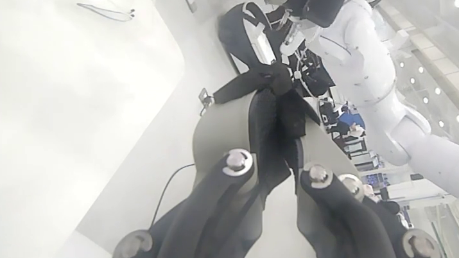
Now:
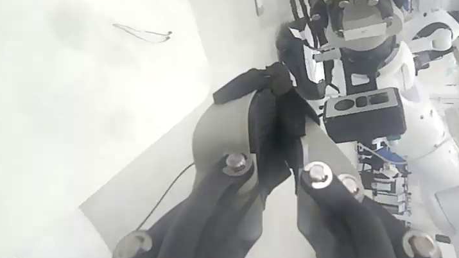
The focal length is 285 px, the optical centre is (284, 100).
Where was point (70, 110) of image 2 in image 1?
[63, 94]
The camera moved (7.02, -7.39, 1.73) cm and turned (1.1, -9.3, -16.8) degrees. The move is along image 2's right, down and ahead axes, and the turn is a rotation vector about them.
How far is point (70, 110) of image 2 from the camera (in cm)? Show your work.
Match in image 1: (63, 94)
Lens distortion: small
With the camera's turn undone = (63, 94) rotated by (-1.1, 9.3, 16.8) degrees = (138, 49)
Parallax in x = 138 − 70 = 68 px
Pixels from centre = 138 − 284 = -146 px
Depth = (focal length × move right − pixels from centre × move ahead) ÷ parallax = (285 × 7.02 − (-146) × 1.73) ÷ 68 = (2000.7 − (-252.58)) ÷ 68 = 2253.28 ÷ 68 = 33.1 cm
